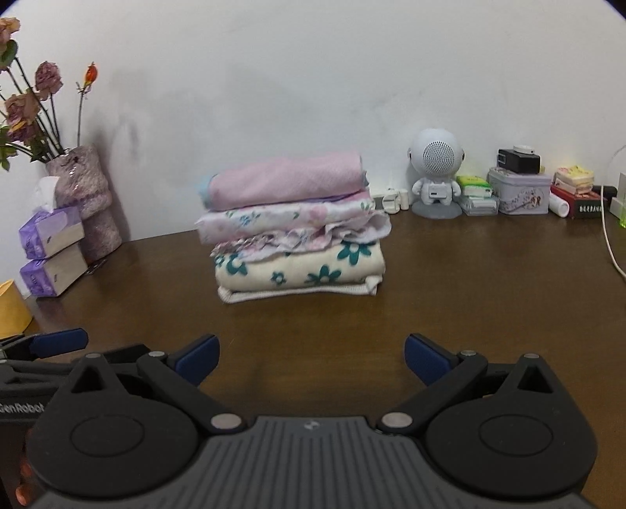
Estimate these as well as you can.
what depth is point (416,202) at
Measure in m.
0.445 m.
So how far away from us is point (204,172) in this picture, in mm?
495 mm.
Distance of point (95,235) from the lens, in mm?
476 mm.
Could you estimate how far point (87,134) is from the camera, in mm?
466 mm.
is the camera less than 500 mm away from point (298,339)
Yes.
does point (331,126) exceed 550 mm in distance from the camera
No.
